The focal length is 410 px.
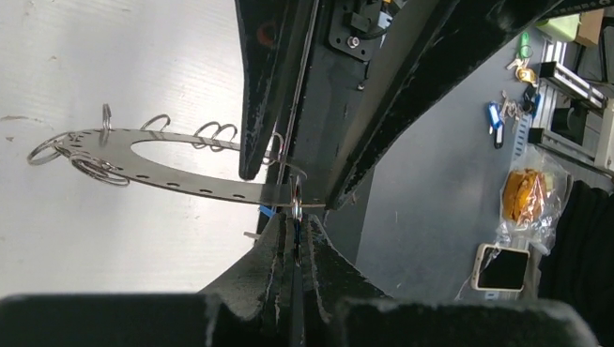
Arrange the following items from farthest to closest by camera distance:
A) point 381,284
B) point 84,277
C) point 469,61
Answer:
point 381,284 > point 84,277 > point 469,61

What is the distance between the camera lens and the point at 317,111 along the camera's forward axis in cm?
48.0

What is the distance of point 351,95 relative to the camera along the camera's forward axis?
0.506 metres

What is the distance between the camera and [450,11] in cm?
8.1

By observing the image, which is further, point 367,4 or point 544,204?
point 544,204

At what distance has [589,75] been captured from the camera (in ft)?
9.007

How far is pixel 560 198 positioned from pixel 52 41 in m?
0.812

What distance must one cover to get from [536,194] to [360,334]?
0.781m

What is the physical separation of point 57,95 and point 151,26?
3.94 inches

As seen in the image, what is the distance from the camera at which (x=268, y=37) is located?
9.4 centimetres

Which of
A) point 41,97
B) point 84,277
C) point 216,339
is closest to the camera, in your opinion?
point 216,339

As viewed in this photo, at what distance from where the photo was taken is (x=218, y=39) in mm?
400

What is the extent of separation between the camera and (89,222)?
351 mm

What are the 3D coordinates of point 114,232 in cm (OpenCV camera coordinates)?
(-17.3, 5.3, 36.3)

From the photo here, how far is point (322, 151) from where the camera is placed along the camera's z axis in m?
0.489

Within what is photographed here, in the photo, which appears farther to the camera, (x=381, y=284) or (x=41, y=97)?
(x=381, y=284)

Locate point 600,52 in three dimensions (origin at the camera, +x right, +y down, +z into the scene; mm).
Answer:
(2042, -846, 2820)

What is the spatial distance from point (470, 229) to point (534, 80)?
307mm

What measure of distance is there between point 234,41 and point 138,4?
94 mm

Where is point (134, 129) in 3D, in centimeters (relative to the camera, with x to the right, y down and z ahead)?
(-15.5, -3.9, 36.3)

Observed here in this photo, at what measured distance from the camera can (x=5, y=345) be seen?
0.031 m

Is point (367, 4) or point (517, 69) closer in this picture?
point (367, 4)

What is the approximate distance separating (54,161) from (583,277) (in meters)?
1.071
